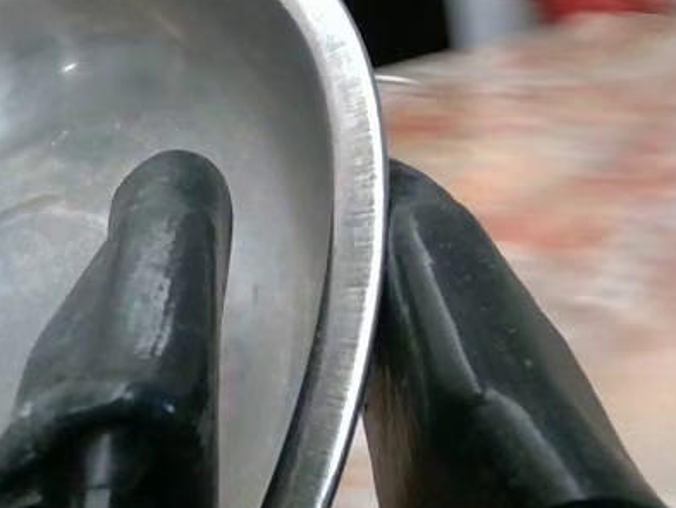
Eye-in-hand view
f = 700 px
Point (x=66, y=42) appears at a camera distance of 16.4 centimetres.
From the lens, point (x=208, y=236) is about 7.4 centimetres away.
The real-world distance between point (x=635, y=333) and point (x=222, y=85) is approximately 26.0 centimetres.
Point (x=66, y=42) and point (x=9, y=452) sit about 12.9 centimetres from each other.
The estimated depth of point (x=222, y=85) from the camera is 13.4 centimetres.
